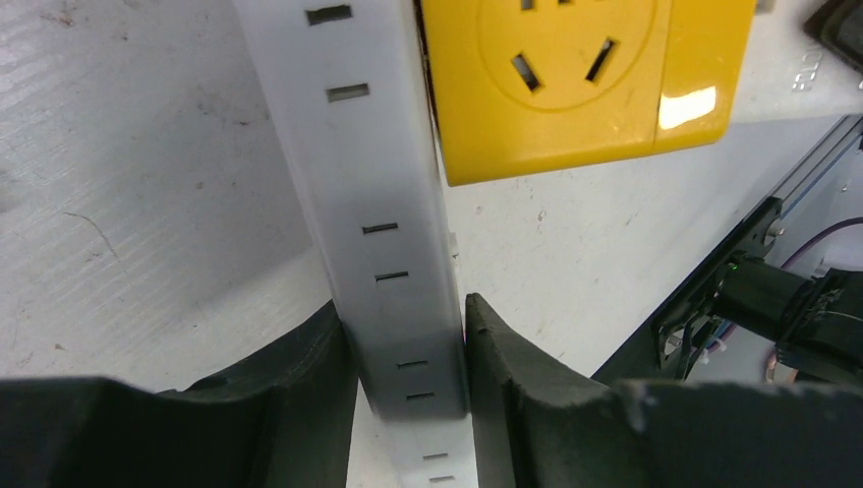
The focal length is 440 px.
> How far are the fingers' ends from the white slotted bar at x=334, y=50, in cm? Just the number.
8.7
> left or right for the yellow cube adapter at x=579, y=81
right
